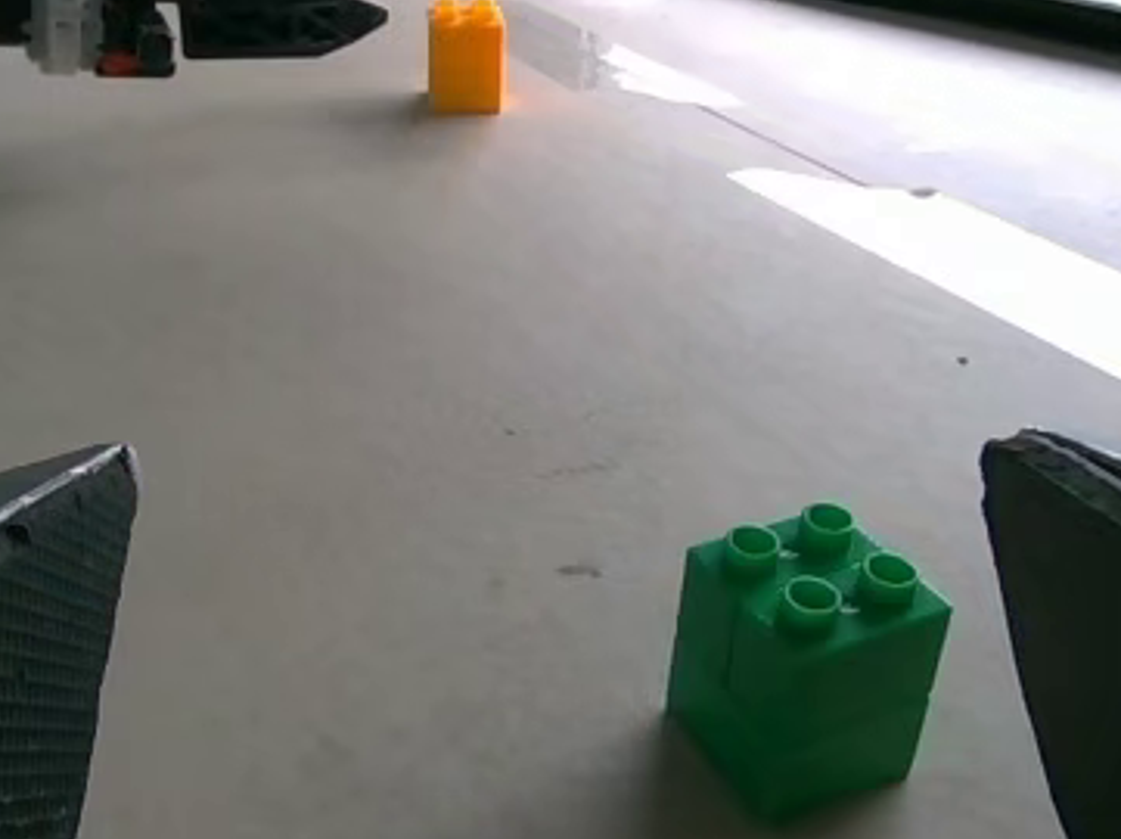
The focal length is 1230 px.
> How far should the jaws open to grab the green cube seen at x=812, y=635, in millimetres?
Maybe 43 millimetres.
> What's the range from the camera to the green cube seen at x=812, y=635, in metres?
It's 0.188 metres away.
